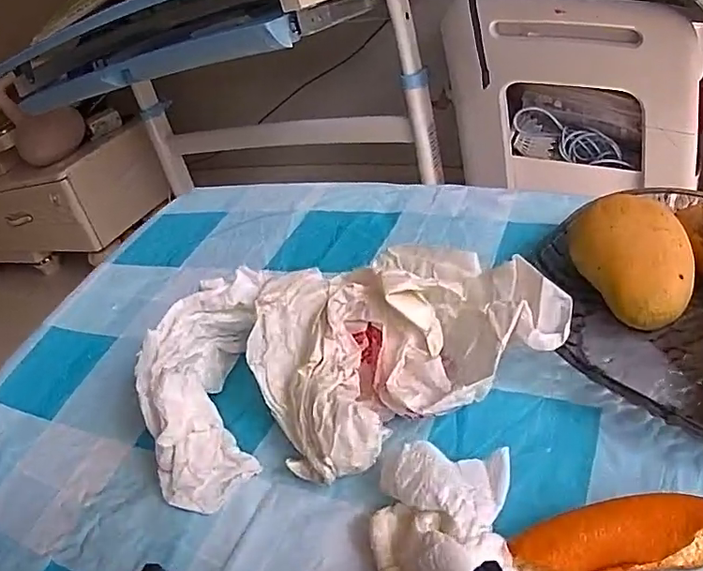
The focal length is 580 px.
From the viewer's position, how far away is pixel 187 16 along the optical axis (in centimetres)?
76.5

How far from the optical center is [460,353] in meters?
0.17

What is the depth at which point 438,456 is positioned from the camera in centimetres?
15.4

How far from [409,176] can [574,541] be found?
1141 mm

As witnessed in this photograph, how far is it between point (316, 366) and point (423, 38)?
32.23 inches

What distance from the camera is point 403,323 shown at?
18.4cm

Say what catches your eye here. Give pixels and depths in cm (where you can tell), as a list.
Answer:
- small crumpled tissue wad (428, 555): 12.8 cm
- long twisted tissue (189, 405): 18.3 cm
- orange peel (620, 536): 12.6 cm
- glass dish (630, 358)
- white plastic bag (396, 339): 18.3 cm

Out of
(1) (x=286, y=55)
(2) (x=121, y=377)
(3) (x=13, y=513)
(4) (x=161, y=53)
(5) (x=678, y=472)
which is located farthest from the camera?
(1) (x=286, y=55)

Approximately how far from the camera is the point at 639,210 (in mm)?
210

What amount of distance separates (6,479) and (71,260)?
1409 millimetres

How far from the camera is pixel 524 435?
0.576ft

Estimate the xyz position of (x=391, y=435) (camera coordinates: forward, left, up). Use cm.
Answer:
(18.6, -1.3, -4.9)

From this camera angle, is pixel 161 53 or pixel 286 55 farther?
pixel 286 55

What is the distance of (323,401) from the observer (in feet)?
0.57

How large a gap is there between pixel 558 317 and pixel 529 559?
3.21 inches

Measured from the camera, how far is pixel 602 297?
0.21 meters

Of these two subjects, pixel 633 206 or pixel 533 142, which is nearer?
pixel 633 206

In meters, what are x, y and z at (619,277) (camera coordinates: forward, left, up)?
(0.199, -0.099, 0.007)
